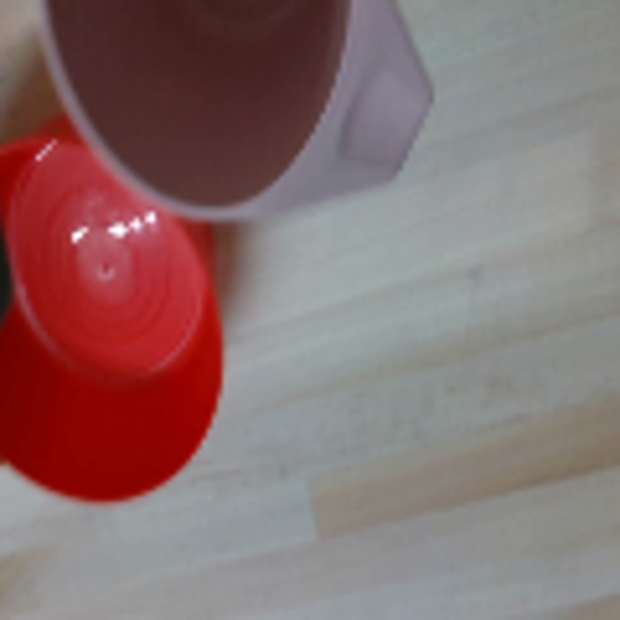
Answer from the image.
camera-to-spot at [312, 250] distance: 0.287 metres.
depth reading for the spot at [415, 307]: 0.298 metres.
the spot at [436, 54]/the spot at [514, 374] farther from lens: The spot at [514, 374].
